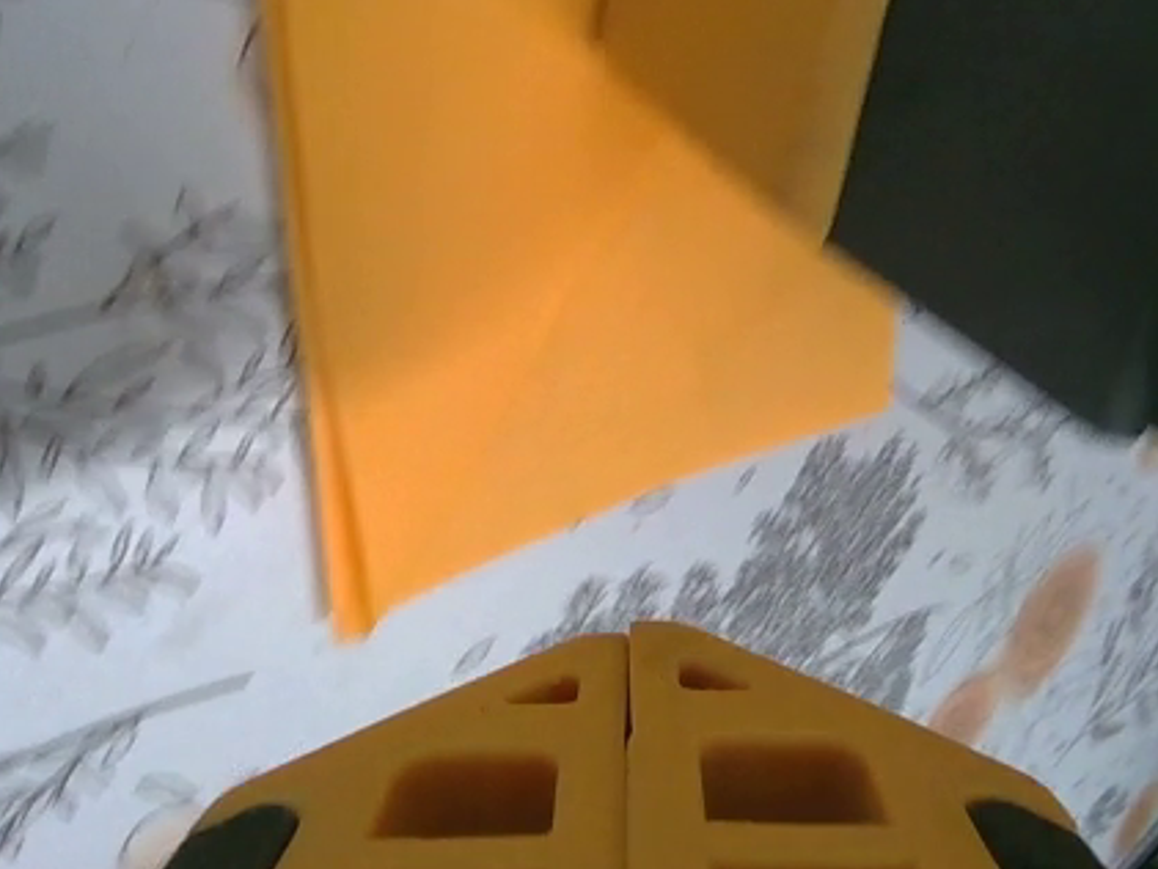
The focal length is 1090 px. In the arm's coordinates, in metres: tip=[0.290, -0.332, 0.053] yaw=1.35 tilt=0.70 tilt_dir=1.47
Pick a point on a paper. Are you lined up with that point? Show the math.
Paper: at (567, 116)
Going straight down, the gripper lands at: (387, 484)
Gap right in the image: about 0.027 m
Gap up in the image: about 0.039 m
Image right, in the arm's axes = (cos(yaw), sin(yaw)) = (cos(1.35), sin(1.35)) = (0.219, 0.976)
Image up, in the arm's axes = (-sin(yaw), cos(yaw)) = (-0.976, 0.219)
Move = gap right * image right + gap up * image up = 0.027 * (0.219, 0.976) + 0.039 * (-0.976, 0.219) = (-0.032, 0.035) m
Goal = tip + move = (0.290, -0.332) + (-0.032, 0.035) = (0.258, -0.297) m
Distance to move = sqrt((-0.032)^2 + 0.035^2) = 0.047 m
Lined up (within 0.02 m)? 0.047 >= 0.02, so no
